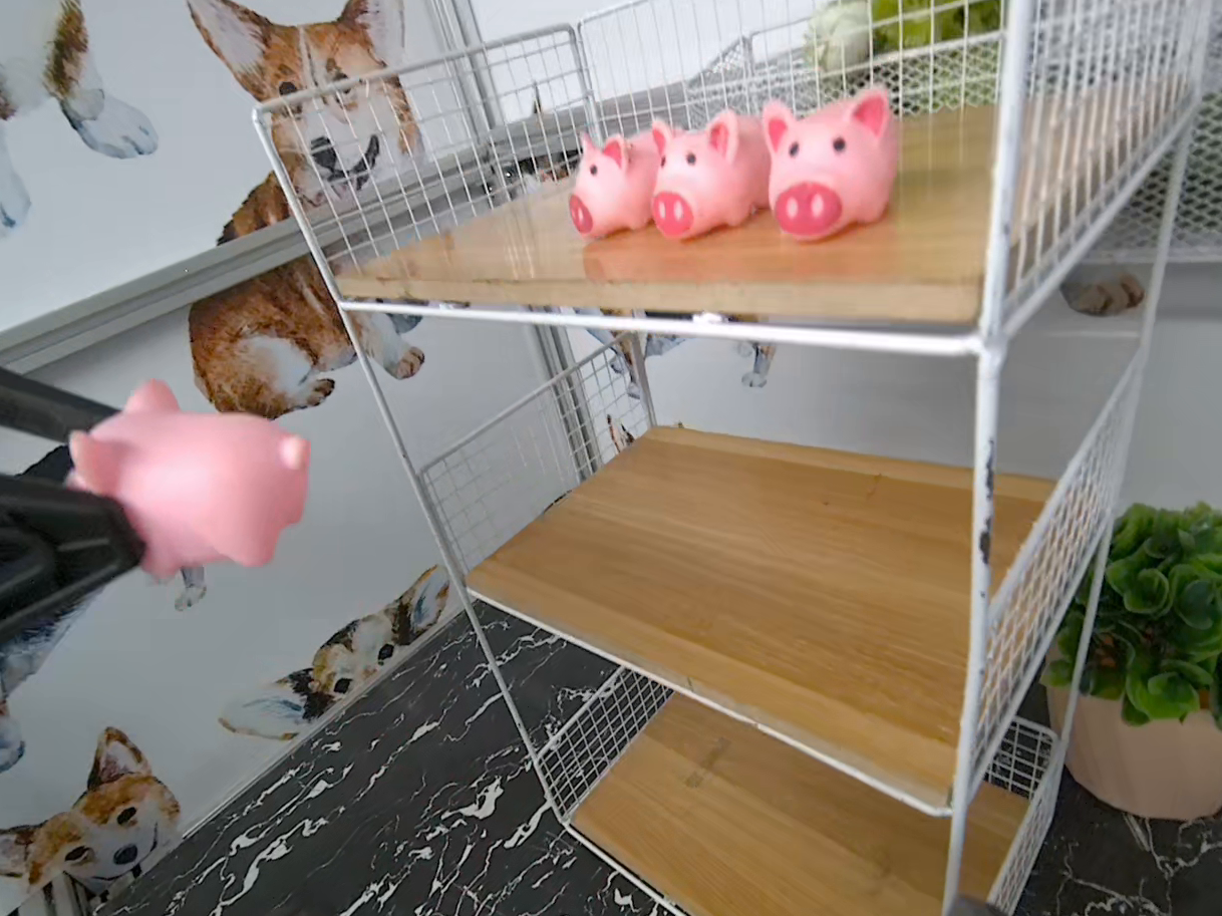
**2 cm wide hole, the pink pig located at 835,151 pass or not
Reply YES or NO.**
NO

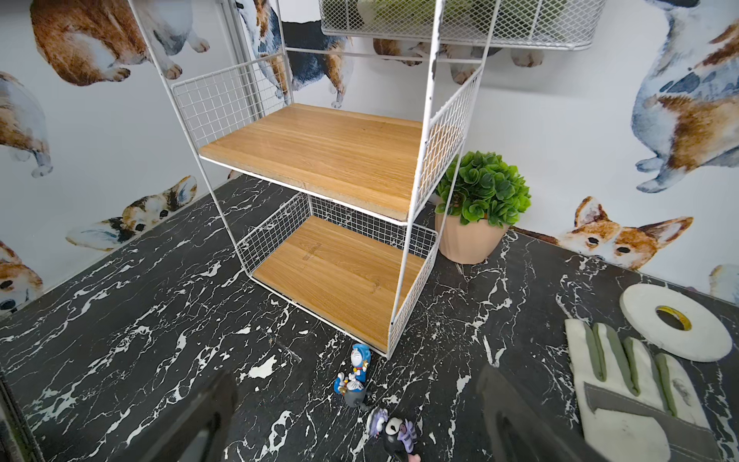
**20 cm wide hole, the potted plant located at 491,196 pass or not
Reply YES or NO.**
YES

